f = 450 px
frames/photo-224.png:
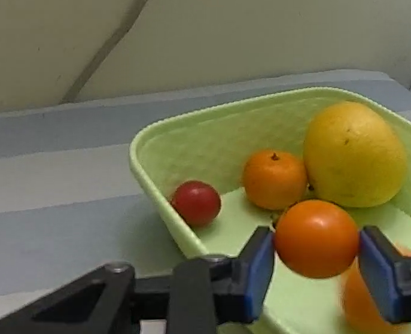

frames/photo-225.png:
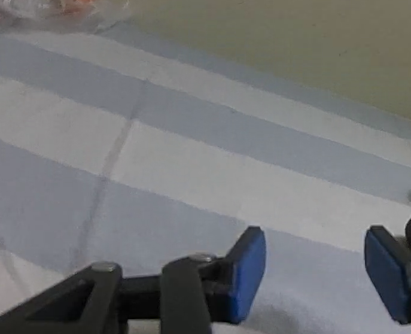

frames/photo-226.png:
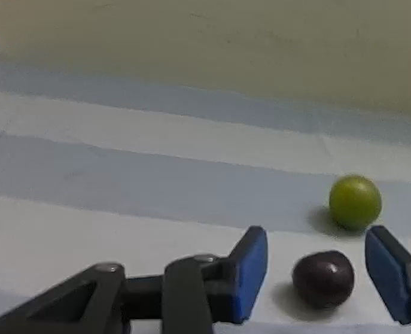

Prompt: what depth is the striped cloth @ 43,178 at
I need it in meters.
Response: 0.239 m from the camera.

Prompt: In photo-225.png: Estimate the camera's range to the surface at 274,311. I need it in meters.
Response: That's 0.172 m.

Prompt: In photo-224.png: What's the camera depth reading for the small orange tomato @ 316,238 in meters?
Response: 0.143 m from the camera.

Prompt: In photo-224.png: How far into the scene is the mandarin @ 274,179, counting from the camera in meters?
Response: Approximately 0.243 m.

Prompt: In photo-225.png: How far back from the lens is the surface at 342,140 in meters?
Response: That's 0.320 m.

